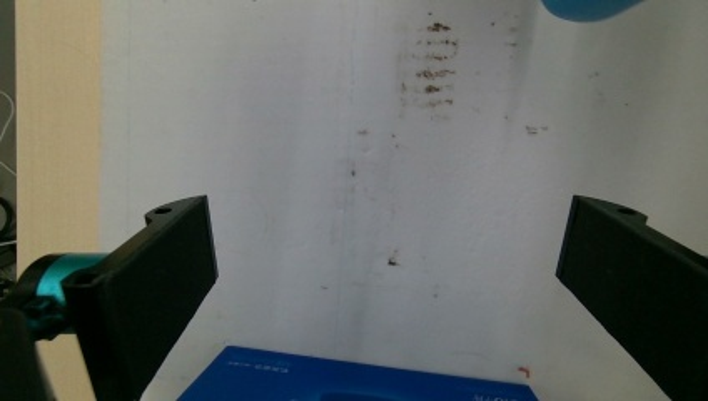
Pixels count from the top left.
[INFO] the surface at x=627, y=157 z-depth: 10.5 in
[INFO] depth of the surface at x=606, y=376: 11.0 in
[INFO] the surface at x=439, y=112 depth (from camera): 10.8 in
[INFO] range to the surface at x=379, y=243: 11.2 in
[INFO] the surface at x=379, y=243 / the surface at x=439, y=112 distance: 4.3 in
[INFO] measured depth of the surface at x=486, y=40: 10.5 in
